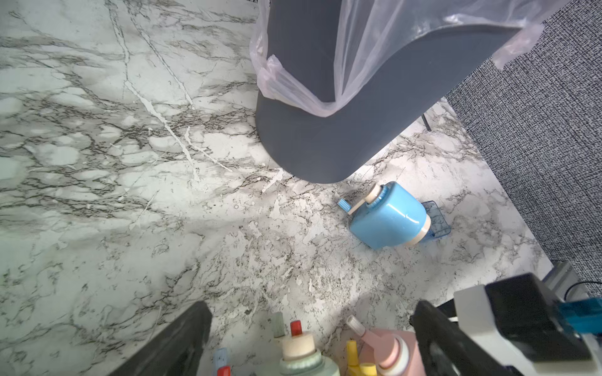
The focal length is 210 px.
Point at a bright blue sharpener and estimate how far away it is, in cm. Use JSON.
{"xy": [388, 221], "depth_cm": 24.8}
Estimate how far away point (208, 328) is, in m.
0.092
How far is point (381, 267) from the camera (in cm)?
29.6
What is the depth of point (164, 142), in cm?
24.4
